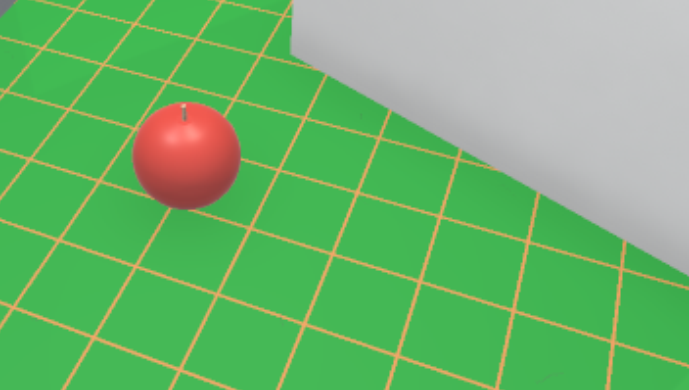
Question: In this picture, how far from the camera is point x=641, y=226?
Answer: ~0.499 meters

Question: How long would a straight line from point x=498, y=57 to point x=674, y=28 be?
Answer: ~0.095 meters

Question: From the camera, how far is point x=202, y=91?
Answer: ~0.562 meters

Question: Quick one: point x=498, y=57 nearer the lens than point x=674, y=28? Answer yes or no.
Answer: no

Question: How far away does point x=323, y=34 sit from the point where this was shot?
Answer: ~0.562 meters

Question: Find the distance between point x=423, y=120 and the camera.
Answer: ~0.552 meters

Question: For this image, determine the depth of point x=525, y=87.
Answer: ~0.489 meters

